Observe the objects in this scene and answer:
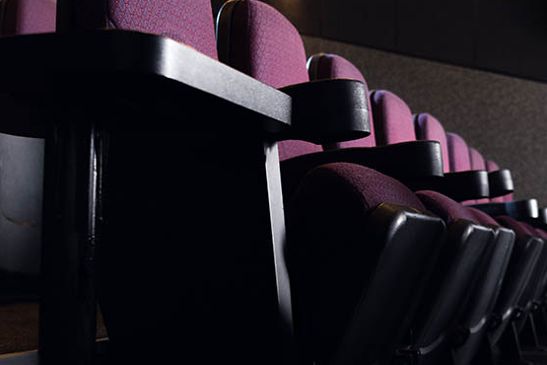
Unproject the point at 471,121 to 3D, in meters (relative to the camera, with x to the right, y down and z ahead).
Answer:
(1.20, -0.37, 5.45)

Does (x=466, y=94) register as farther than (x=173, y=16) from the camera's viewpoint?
Yes

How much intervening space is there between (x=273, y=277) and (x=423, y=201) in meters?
0.48

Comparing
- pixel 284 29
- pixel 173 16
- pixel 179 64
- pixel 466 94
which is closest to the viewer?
pixel 179 64

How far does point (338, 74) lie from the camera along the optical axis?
1.60 meters

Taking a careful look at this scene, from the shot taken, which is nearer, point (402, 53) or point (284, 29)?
point (284, 29)

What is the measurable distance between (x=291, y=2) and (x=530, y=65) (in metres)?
1.53

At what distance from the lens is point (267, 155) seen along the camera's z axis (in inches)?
36.5

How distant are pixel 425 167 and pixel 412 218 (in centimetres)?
22

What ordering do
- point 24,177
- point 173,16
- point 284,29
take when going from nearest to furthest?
point 173,16 < point 284,29 < point 24,177

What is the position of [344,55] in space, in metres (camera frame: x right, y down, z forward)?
(0.44, -0.79, 5.61)

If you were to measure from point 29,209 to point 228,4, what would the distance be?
767 millimetres

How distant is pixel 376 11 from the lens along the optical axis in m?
5.59

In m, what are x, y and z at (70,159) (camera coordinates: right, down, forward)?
(-0.17, -0.02, 0.74)

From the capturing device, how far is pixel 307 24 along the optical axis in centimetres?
569

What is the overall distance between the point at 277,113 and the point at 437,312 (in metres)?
0.73

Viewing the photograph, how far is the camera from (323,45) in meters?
5.66

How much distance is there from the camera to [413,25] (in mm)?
5527

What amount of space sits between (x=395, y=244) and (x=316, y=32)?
4.79 metres

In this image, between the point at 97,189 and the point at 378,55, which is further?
the point at 378,55

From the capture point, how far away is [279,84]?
120 centimetres

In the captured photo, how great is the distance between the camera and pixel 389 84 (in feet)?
18.3

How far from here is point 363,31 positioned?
5.62m
